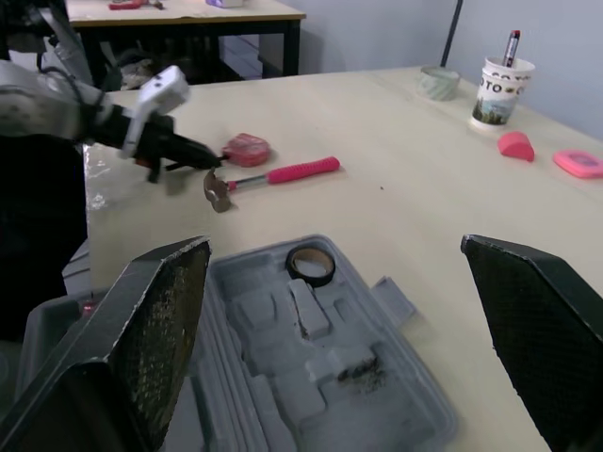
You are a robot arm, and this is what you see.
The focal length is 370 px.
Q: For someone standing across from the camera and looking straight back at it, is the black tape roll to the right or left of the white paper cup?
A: right
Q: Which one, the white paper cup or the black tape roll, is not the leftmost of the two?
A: the white paper cup
